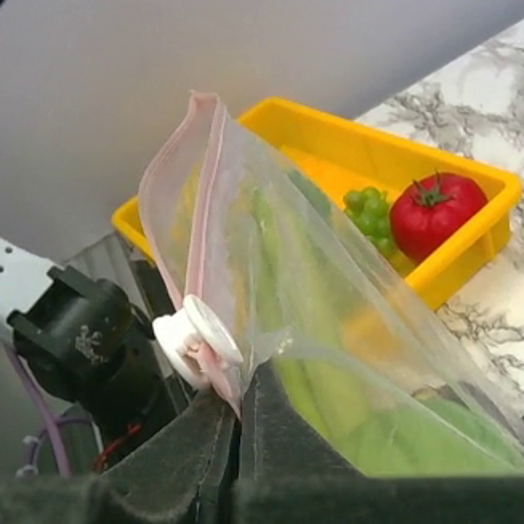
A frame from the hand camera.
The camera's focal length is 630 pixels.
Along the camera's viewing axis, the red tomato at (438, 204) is 20 inches out.
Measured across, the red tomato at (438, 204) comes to 3 inches.
